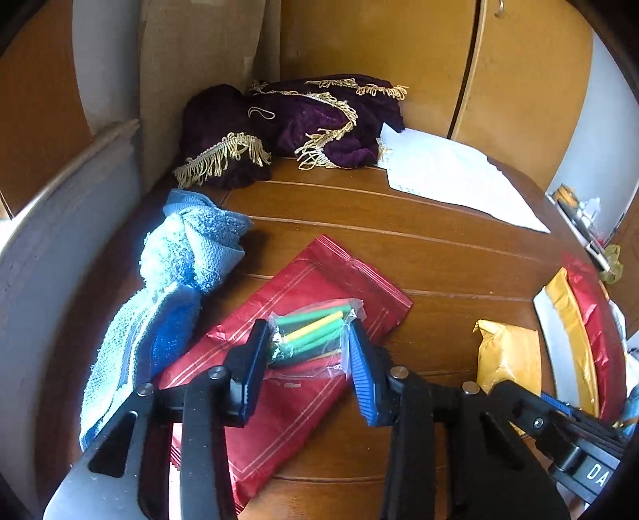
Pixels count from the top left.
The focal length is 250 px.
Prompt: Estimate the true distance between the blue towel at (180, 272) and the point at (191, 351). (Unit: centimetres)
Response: Straight line: 4.6 centimetres.

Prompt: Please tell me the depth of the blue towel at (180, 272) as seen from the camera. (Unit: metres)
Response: I'd say 0.131 metres.

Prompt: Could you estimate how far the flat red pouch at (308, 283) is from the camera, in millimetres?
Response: Estimated at 153 millimetres.

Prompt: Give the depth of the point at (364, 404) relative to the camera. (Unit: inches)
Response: Depth: 2.9 inches.

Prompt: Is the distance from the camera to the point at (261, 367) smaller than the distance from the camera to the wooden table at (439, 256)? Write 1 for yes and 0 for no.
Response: 1

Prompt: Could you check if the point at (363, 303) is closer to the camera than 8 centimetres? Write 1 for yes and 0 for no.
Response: 0

